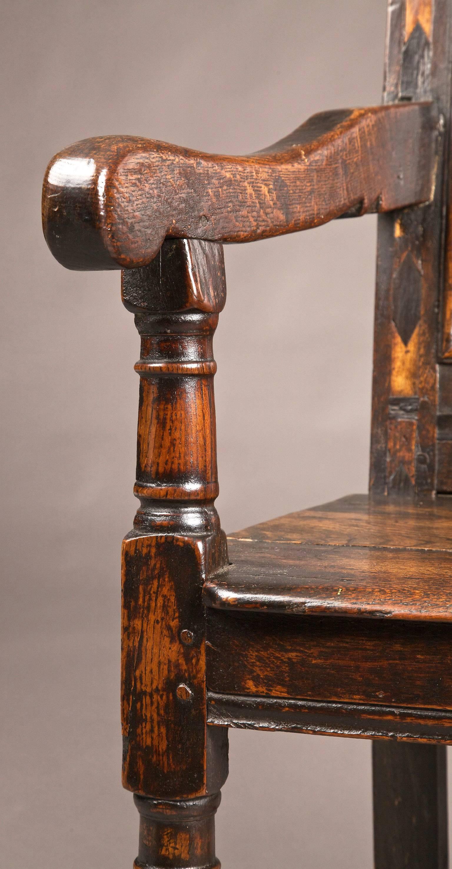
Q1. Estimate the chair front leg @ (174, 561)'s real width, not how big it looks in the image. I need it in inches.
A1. ~2.6 inches

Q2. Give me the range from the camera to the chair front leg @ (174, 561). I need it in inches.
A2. ~43.8 inches

